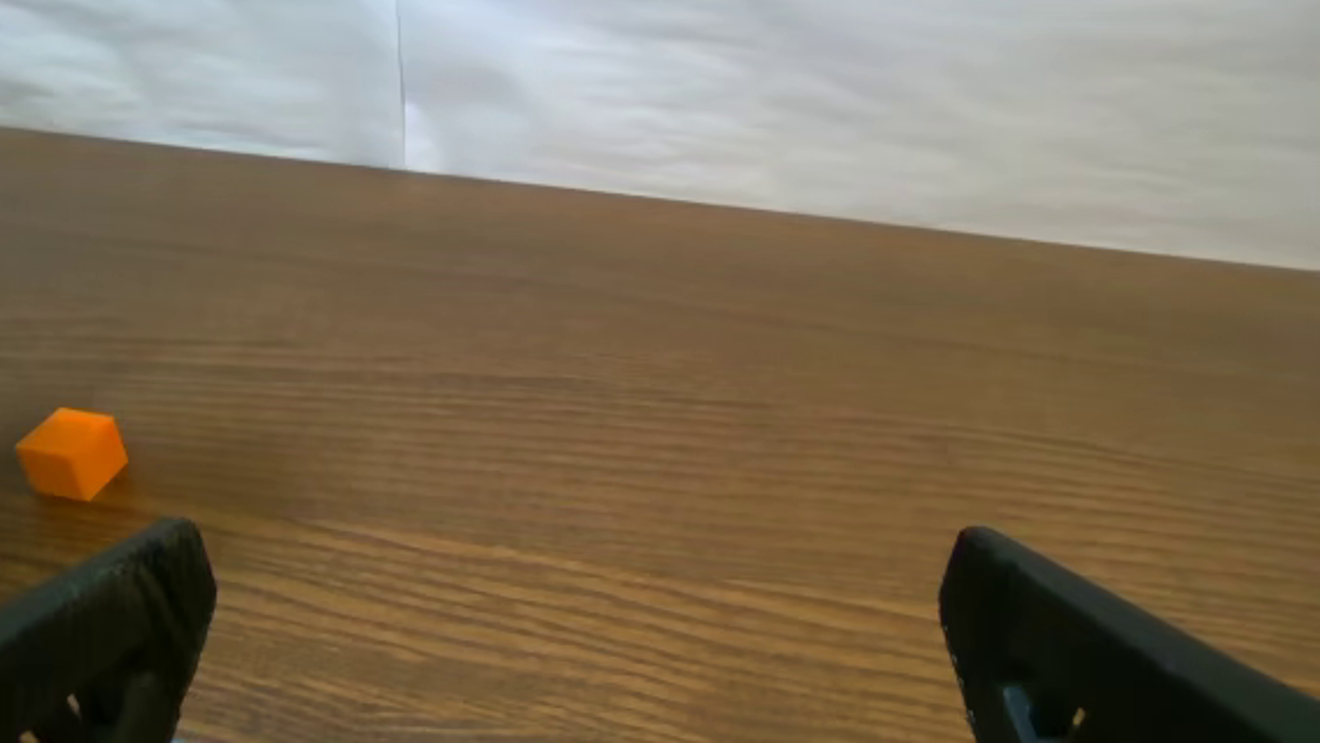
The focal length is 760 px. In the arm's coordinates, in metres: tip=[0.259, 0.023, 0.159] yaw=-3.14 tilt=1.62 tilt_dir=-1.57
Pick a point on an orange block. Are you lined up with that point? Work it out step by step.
Orange block: at (75, 457)
Spot straight below the gripper: below the image
Gap right in the image ≈ -0.208 m
Gap up in the image ≈ 0.154 m
Image right, in the arm's axes = (cos(yaw), sin(yaw)) = (cos(-3.14), sin(-3.14)) = (-1.000, -0.002)
Image up, in the arm's axes = (-sin(yaw), cos(yaw)) = (0.002, -1.000)
Move = gap right * image right + gap up * image up = -0.208 * (-1.000, -0.002) + 0.154 * (0.002, -1.000) = (0.208, -0.154) m
New position = tip + move = (0.259, 0.023) + (0.208, -0.154) = (0.467, -0.131) m
Distance to move = sqrt(0.208^2 + (-0.154)^2) = 0.259 m
Lined up (within 0.02 m)? 0.259 >= 0.02, so no
